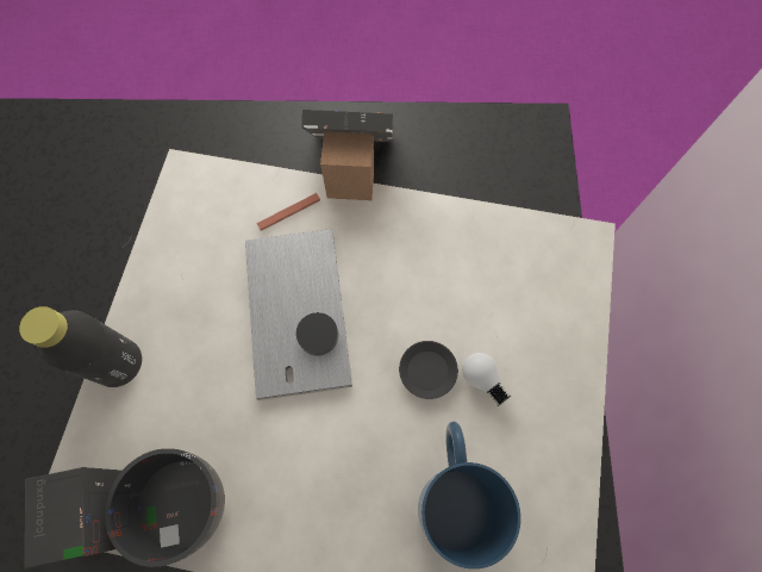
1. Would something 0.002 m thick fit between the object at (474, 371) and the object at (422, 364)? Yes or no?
Yes
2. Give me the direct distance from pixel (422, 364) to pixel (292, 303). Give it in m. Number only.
0.146
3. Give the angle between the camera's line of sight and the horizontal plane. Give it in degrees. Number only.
70
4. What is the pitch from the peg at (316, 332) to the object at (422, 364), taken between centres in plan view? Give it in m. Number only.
0.115
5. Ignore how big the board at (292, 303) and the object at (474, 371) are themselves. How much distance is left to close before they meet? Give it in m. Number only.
0.108
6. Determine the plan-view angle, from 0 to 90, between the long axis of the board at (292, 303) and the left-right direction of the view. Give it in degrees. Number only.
82
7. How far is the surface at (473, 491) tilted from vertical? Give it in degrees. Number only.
90
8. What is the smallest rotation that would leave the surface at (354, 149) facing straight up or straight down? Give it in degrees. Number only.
0
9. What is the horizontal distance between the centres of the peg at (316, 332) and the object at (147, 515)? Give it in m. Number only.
0.200
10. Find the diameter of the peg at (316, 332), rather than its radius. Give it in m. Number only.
0.041
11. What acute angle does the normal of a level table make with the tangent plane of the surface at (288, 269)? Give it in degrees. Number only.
90
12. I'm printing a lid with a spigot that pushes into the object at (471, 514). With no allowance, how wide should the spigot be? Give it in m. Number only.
0.072
